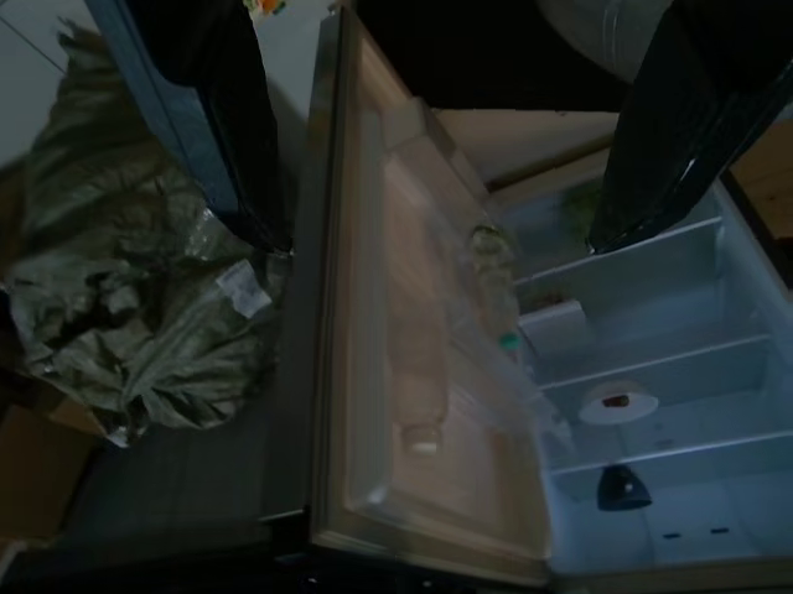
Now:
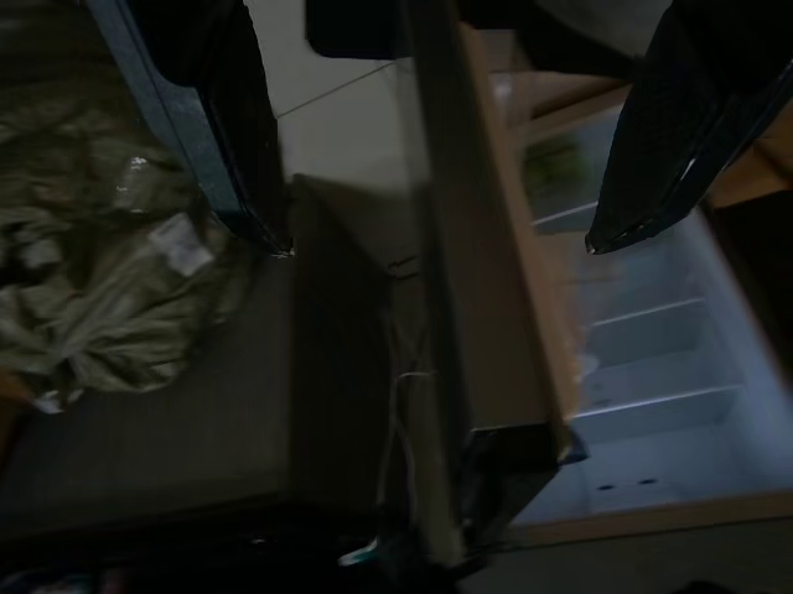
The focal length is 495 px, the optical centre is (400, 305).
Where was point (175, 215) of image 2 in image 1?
[238, 262]
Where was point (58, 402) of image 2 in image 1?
[126, 438]
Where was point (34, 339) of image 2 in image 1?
[110, 378]
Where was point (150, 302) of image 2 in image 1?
[214, 343]
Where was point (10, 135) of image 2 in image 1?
[99, 195]
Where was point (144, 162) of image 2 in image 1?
[212, 214]
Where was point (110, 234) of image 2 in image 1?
[181, 280]
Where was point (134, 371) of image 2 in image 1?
[197, 409]
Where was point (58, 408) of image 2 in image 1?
[126, 444]
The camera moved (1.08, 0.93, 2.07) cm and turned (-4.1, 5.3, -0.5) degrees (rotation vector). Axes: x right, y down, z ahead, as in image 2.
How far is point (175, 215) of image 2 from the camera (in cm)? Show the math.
In image 1: (238, 262)
Lens distortion: small
With the camera's turn undone = (238, 262) rotated by (4.1, -5.3, 0.5) degrees = (184, 222)
Shift in x = 184 - 175 = 9 px, too small to triangulate
Depth by eye ~ 83.0 cm
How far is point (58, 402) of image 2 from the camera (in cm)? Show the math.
In image 1: (126, 438)
Lens distortion: small
With the camera's turn undone = (126, 438) rotated by (4.1, -5.3, 0.5) degrees = (67, 405)
Shift in x = 67 - 58 = 9 px, too small to triangulate
Depth by eye ~ 110.3 cm
